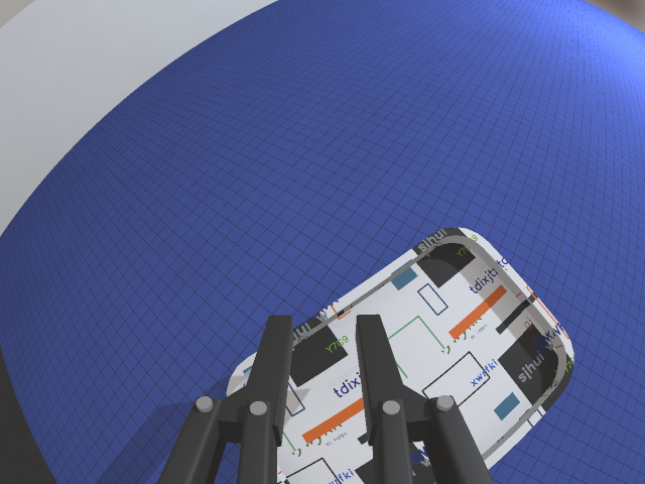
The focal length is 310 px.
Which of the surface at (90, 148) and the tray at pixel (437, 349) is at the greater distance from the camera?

the surface at (90, 148)

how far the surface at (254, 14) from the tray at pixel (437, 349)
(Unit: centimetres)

45.7 centimetres

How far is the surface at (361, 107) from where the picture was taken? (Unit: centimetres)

21.6 centimetres

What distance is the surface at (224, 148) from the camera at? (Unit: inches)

8.4 inches

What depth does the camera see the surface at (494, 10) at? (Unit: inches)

12.2 inches

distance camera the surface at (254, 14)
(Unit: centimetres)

35.6 centimetres

